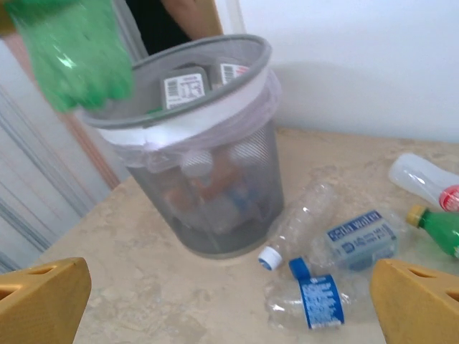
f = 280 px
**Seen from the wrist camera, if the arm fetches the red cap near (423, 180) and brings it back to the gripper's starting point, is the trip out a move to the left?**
no

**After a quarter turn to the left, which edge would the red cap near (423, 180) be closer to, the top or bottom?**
top

